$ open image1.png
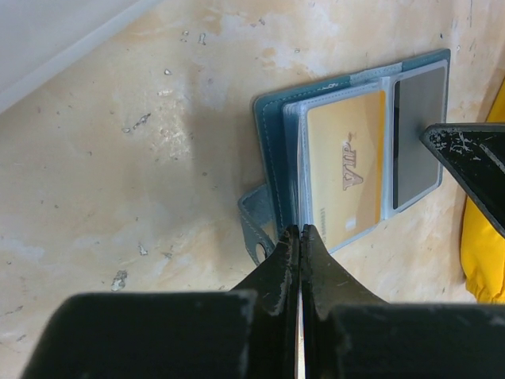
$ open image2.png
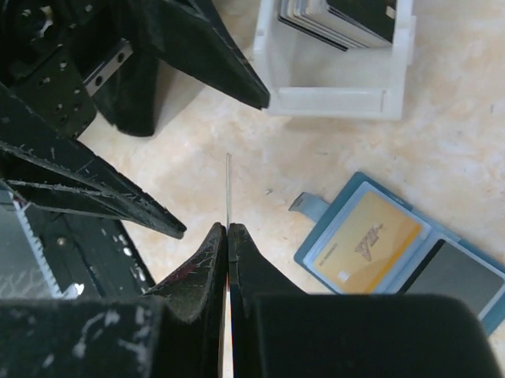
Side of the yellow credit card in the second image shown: right.
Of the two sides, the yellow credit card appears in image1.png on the right.
